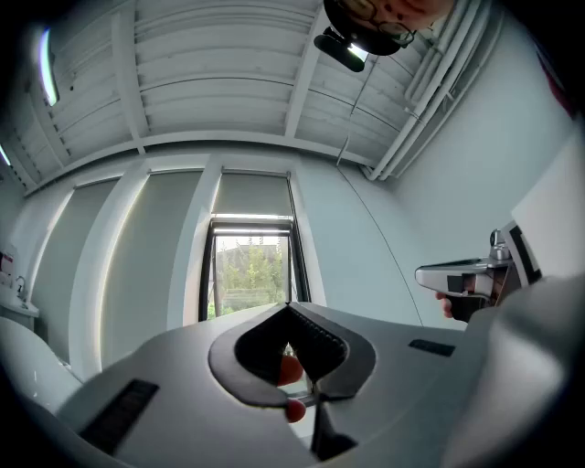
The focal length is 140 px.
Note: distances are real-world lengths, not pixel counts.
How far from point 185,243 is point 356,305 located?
1082mm

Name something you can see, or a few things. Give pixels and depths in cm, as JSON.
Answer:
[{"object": "grey screen", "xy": [251, 195], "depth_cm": 126.5}]

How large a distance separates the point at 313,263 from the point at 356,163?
1.740 metres

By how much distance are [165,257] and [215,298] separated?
530 mm

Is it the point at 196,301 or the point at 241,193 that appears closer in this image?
the point at 196,301

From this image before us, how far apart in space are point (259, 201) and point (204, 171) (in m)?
0.554

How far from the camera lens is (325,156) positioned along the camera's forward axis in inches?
64.48

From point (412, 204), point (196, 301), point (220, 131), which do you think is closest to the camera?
point (196, 301)

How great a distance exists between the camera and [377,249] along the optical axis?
1017 millimetres

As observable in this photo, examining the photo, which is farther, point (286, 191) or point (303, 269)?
point (286, 191)

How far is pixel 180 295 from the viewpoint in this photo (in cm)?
54.3

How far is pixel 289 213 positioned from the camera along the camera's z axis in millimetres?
1254

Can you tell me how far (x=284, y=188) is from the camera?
141.8 cm

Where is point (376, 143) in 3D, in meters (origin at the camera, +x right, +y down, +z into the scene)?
(1.168, -1.245, 1.511)

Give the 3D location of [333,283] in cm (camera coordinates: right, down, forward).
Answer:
(25.4, 29.6, 78.3)

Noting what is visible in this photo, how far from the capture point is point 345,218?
110.6 cm

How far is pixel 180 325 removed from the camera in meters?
0.475

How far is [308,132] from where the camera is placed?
135.9cm
